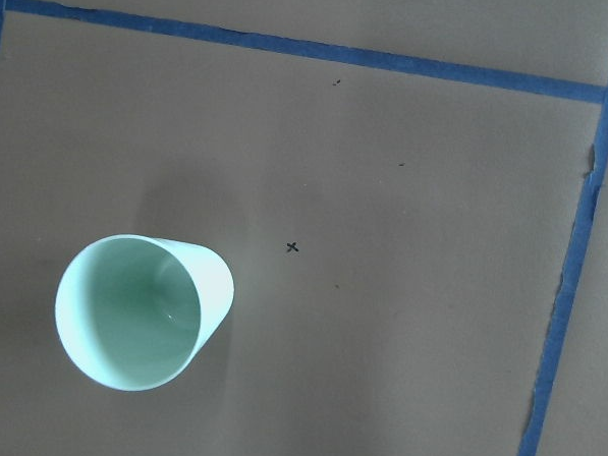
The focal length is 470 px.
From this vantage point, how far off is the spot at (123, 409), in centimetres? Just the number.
32.0
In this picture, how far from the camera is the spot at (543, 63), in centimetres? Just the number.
27.2
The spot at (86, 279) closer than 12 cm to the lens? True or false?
false
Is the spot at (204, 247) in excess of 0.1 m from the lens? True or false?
true
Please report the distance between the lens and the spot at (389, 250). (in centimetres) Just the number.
28.9
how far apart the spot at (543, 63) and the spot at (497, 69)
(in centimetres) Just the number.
2.6
